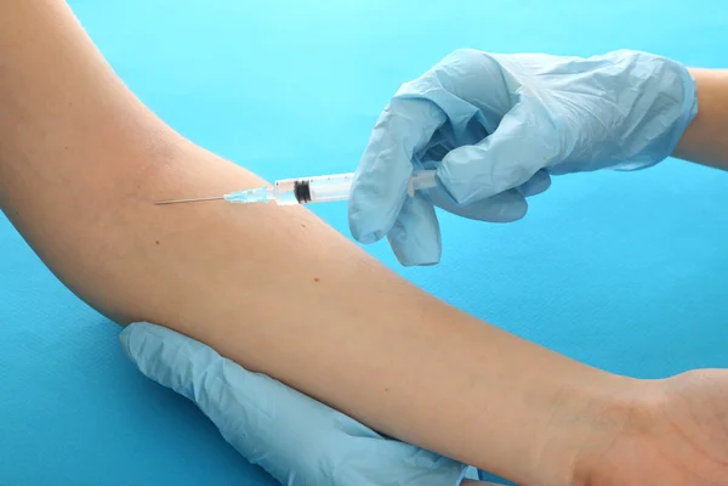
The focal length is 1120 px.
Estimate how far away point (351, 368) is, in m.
0.42
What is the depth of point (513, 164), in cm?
41.7
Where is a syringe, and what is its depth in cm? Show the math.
Pixel: (310, 190)
Opposite edges: (157, 202), (433, 177)
Span in pixels = √((433 − 157)² + (202 − 177)²) = 277 px
Physical span ≈ 10.6 cm
Distance from the camera = focal length × physical span ÷ span in pixels = 1120 × 10.6 ÷ 277 = 42.9 cm
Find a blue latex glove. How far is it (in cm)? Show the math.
Pixel: (510, 137)
Opposite edges: (352, 191), (689, 77)
Span in pixels = √((689 − 352)² + (191 − 77)²) = 356 px
Physical span ≈ 14.1 cm
Distance from the camera = focal length × physical span ÷ span in pixels = 1120 × 14.1 ÷ 356 = 44.4 cm
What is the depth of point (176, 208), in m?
0.45
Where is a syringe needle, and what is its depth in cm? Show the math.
Pixel: (188, 201)
Opposite edges: (154, 203), (223, 197)
Span in pixels = √((223 − 154)² + (203 − 197)²) = 69 px
Physical span ≈ 2.8 cm
Distance from the camera = focal length × physical span ÷ span in pixels = 1120 × 2.8 ÷ 69 = 45.4 cm
